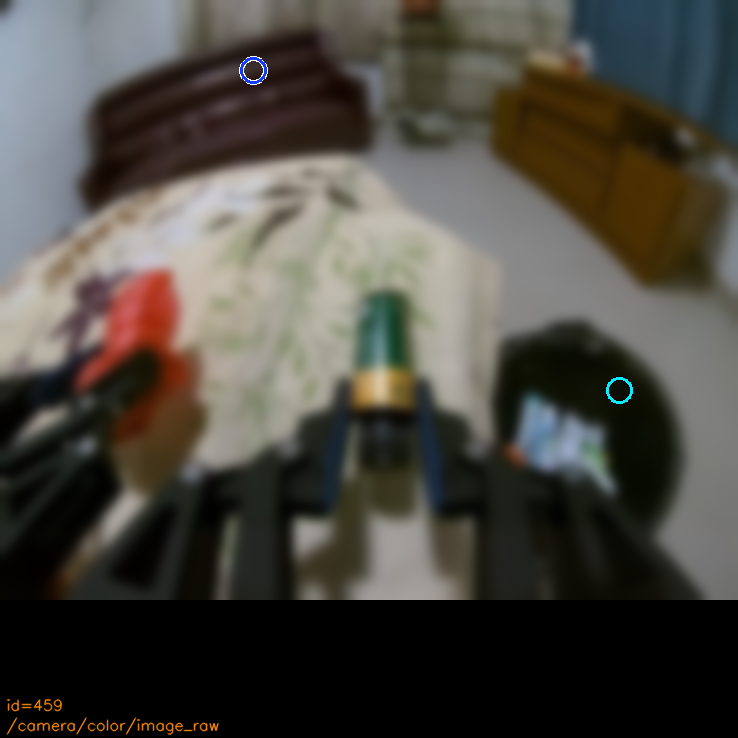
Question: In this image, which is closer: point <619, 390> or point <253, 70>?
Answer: point <619, 390>

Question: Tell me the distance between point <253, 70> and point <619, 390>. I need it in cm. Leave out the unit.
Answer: 252.3

